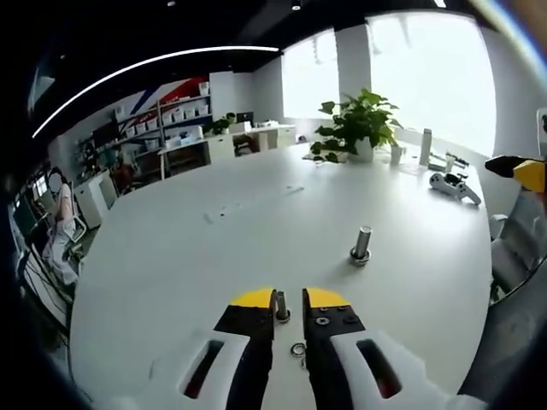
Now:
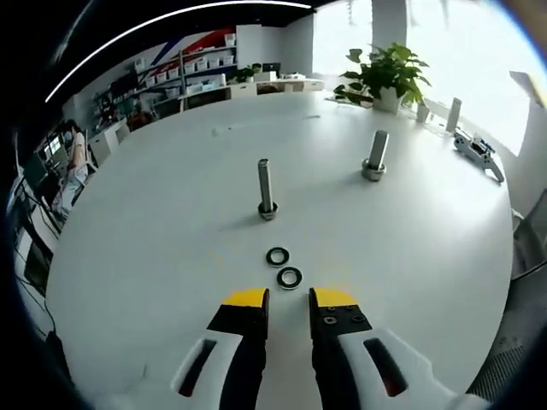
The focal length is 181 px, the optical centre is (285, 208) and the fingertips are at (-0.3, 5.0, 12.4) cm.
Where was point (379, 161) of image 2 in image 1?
[364, 252]
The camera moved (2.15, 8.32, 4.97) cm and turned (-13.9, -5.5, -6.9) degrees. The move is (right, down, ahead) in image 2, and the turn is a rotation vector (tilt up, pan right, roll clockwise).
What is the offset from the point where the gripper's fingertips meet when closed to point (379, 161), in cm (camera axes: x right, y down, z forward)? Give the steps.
In image 1: (364, 252)
Lens distortion: too large to triangulate
Depth by eye ≈ 21.8 cm
Right of the camera ≈ 12.8 cm
Down from the camera ≈ -6.3 cm
From the fingertips = (right, down, depth) − fingertips = (12.8, -6.3, 21.8) − (-0.3, 5.0, 12.4) = (13.1, -11.3, 9.4) cm
If I closed now, would that point be between the fingertips? no
